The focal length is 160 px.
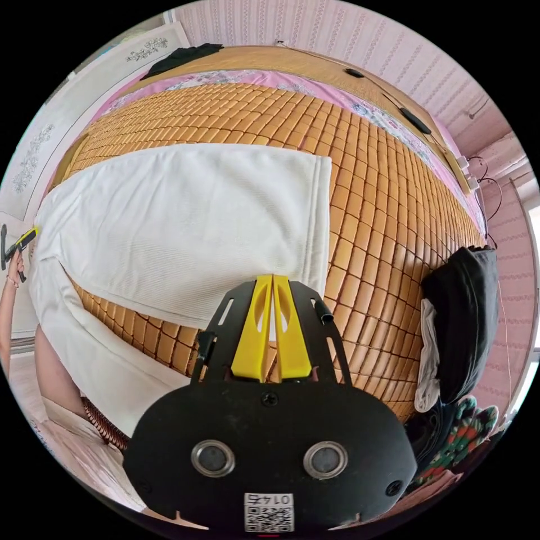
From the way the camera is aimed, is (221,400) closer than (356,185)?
Yes

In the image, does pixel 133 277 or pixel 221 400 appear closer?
pixel 221 400

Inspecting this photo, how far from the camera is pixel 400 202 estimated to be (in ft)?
0.642

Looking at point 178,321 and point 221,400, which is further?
point 178,321

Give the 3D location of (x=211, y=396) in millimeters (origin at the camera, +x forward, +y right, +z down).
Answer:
(44, -21, 43)

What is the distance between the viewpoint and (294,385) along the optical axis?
4.8 cm

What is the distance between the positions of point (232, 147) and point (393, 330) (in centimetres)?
35.0

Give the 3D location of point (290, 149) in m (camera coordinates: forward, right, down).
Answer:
(0.189, 0.029, -0.188)

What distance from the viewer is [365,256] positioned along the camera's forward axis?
18.6 cm

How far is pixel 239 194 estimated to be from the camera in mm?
171

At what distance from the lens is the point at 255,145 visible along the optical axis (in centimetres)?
18.0

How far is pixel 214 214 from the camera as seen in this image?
16.8cm

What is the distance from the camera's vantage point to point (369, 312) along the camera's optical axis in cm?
17.8

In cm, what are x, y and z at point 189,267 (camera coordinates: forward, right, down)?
(16.1, -9.1, -1.0)

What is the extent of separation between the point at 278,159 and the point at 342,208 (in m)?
0.109

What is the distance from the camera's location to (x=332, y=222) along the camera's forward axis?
0.608 ft

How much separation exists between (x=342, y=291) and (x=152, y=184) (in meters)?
0.302

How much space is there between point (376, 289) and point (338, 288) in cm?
5.8

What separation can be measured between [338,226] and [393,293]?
0.123 m

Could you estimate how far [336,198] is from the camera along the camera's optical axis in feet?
0.620

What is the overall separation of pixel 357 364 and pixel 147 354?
0.280 metres
